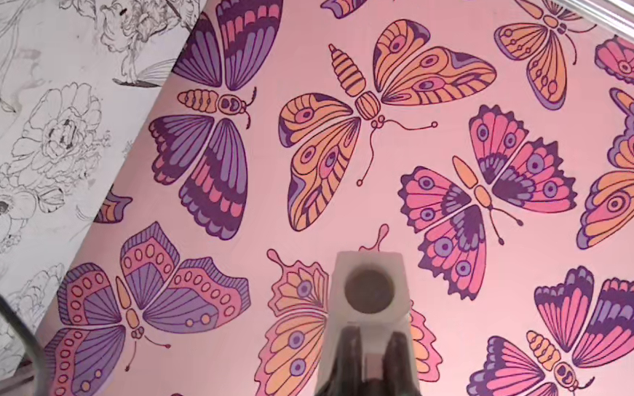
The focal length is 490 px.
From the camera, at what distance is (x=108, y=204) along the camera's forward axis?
2.174ft

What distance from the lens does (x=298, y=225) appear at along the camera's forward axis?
64.1 centimetres

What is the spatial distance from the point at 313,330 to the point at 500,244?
262 millimetres

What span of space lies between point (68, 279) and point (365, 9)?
0.512m

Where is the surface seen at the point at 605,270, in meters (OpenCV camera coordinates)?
(0.374, 0.088, 0.608)

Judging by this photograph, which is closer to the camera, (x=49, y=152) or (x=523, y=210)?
(x=49, y=152)

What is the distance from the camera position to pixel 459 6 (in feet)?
2.130

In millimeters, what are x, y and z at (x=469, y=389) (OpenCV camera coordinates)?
(195, 228, 608)

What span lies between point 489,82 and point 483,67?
21 millimetres

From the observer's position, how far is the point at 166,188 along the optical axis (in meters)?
0.658

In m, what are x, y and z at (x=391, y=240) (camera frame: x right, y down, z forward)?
(0.098, 0.052, 0.631)

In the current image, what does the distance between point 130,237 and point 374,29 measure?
411 mm

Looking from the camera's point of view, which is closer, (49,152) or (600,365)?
(49,152)

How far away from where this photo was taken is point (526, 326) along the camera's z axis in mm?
610

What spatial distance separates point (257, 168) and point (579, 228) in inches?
16.76

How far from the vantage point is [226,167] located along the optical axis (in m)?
0.655

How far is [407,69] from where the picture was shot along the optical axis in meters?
0.647

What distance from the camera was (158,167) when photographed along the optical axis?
66.1 cm

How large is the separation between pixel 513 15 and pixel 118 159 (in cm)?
53.5

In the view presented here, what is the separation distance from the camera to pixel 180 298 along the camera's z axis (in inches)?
25.39

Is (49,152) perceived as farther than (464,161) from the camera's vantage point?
No
